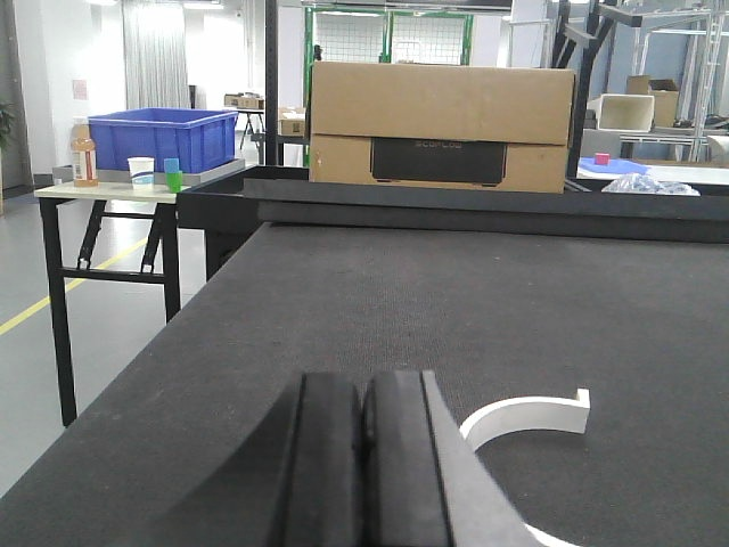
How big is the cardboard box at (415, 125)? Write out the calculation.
Physical size ≈ 45.7 cm
Endpoints: (312, 121), (569, 131)
Apparent size = √((569 - 312)² + (131 - 121)²) = 257 px
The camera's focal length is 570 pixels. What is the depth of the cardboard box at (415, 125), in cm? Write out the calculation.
Distance = focal length · physical size / apparent size = 570 · 45.7 / 257 = 101.4 cm
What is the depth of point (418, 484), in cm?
7.9
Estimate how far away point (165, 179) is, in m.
1.568
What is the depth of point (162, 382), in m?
0.485
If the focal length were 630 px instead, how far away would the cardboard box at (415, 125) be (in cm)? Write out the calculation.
Distance = focal length · physical size / apparent size = 630 · 45.7 / 257 = 112.0 cm
